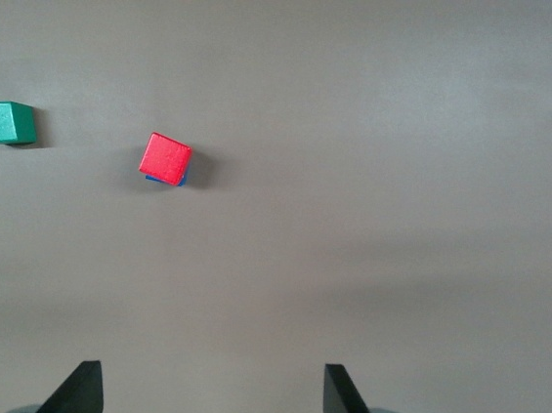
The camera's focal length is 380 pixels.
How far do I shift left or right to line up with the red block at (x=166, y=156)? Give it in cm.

left 8 cm

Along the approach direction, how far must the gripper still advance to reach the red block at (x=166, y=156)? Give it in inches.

12 in

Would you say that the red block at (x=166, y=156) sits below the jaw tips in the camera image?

no

